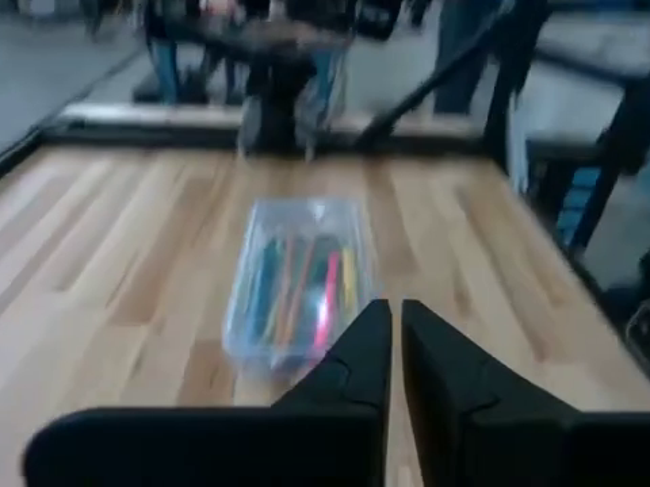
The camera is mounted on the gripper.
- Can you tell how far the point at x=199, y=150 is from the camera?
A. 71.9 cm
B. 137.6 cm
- A. 71.9 cm
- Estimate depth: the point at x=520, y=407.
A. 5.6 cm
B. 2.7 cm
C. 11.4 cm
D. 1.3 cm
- A. 5.6 cm
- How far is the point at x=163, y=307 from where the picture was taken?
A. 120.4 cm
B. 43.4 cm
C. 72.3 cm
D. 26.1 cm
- B. 43.4 cm
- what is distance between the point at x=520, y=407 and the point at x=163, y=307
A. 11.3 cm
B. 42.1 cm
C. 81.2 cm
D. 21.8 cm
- B. 42.1 cm
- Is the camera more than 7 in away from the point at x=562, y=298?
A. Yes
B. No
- A. Yes
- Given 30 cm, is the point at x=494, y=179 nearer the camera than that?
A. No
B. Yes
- A. No
